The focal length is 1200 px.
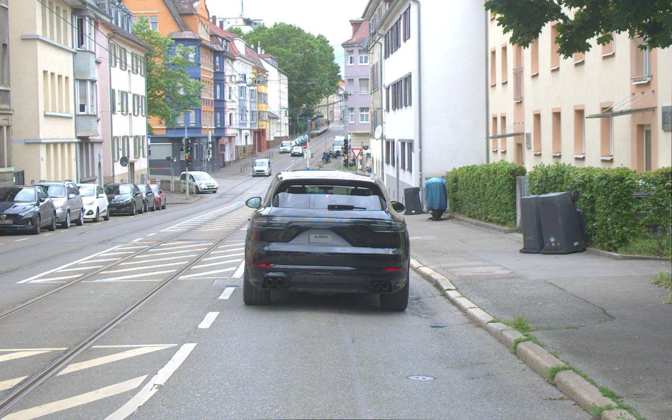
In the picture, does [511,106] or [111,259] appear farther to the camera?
[511,106]

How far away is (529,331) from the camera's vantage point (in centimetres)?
1114

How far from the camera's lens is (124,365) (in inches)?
383

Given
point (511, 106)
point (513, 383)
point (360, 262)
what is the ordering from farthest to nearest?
point (511, 106) > point (360, 262) > point (513, 383)

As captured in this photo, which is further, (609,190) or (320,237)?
(609,190)

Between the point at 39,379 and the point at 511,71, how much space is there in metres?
38.4

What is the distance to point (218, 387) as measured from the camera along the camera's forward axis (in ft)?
28.7

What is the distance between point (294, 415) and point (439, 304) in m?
7.27

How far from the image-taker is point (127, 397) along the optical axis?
27.6 ft

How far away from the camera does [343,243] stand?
13114 mm

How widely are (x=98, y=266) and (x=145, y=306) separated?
6.80 metres

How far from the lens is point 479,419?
7.86 m

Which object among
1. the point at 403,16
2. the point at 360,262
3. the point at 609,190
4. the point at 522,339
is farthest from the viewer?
the point at 403,16

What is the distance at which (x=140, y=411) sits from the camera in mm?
7890

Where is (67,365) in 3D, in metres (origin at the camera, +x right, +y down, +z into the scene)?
(-2.23, 1.33, 10.04)

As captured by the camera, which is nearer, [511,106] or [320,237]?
[320,237]

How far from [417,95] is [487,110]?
4403mm

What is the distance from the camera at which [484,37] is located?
49.9m

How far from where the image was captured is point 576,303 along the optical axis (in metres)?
13.3

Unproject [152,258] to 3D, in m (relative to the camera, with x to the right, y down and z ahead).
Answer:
(-3.38, 0.98, 22.35)

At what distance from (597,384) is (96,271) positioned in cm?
1263

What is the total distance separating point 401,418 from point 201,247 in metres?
18.0

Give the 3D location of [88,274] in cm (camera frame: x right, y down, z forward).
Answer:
(-393, 109, 1920)
